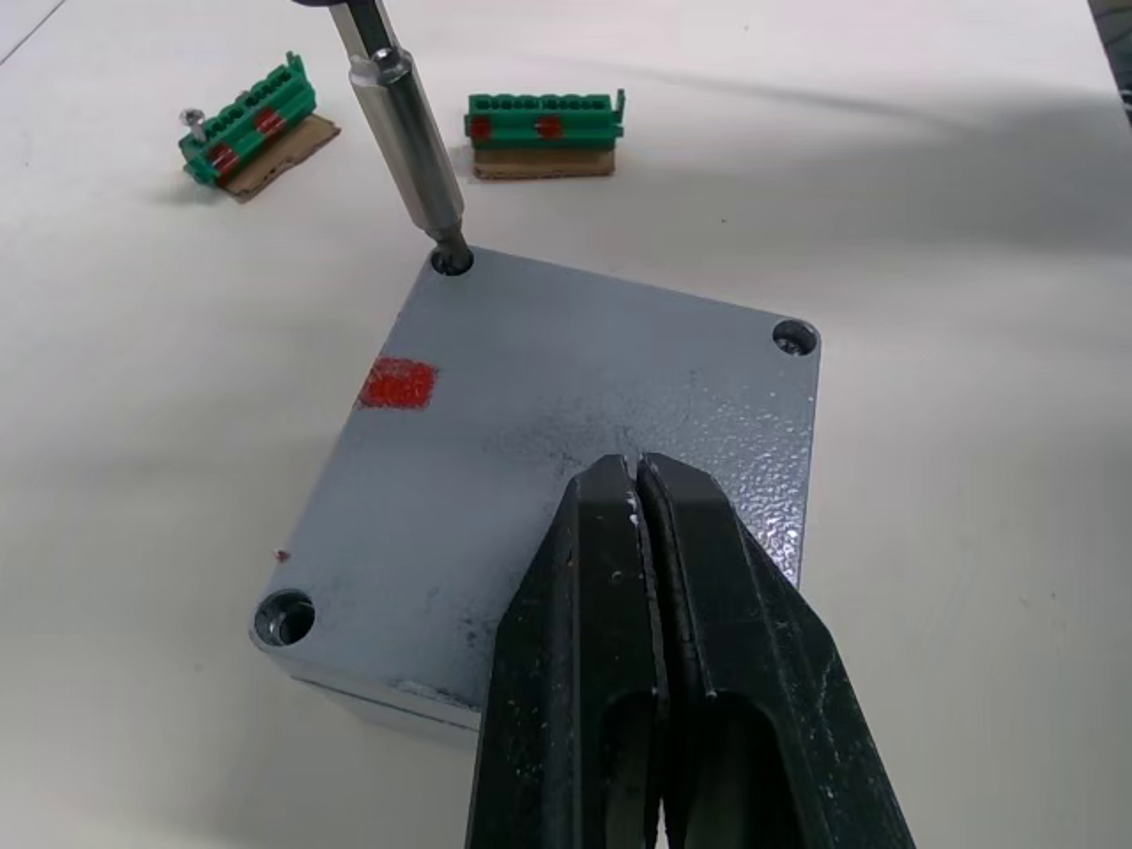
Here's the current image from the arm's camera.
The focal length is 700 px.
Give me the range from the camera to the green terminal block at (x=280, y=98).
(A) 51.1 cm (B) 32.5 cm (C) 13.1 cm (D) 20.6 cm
D
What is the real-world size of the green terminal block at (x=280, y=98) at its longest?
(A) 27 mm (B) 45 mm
B
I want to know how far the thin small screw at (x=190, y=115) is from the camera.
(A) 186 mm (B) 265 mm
A
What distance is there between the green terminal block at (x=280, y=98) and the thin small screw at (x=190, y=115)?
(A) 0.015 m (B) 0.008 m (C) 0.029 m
C
